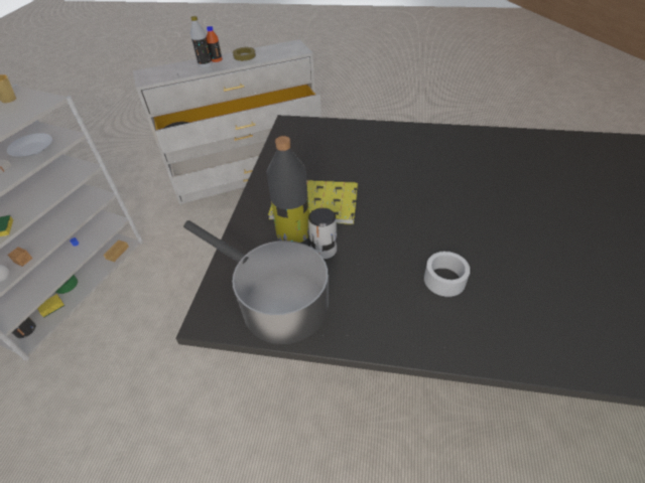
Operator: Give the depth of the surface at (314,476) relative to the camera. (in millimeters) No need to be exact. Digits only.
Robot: 1424
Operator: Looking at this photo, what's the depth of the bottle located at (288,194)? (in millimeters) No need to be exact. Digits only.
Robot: 932
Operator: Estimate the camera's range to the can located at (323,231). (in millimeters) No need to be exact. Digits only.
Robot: 987
